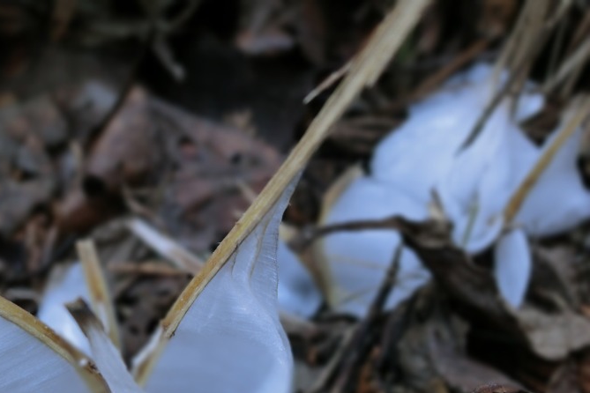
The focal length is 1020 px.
In this image, the depth of the curled ice petal at x=230, y=362 is roughly 20 cm.
As for point x=348, y=141 and the thin dry stick at x=41, y=337, the farther away is point x=348, y=141.
Seen from the camera, the fallen dry leaf at x=2, y=166 lies at a depth of 28 cm.
